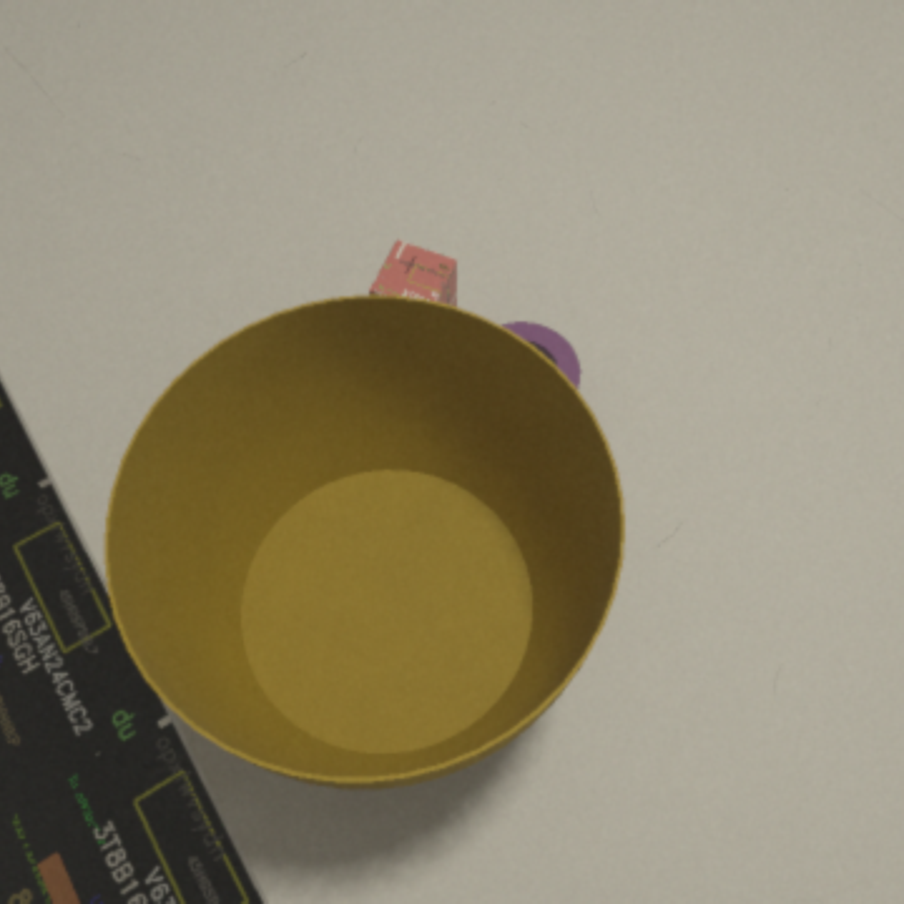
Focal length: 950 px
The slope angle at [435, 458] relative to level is 67 degrees.
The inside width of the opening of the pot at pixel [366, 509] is 6 inches.
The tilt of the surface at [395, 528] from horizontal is 0 degrees.
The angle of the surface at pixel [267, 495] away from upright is 22 degrees.
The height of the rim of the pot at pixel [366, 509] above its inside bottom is 4 inches.
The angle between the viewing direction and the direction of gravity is 25 degrees.
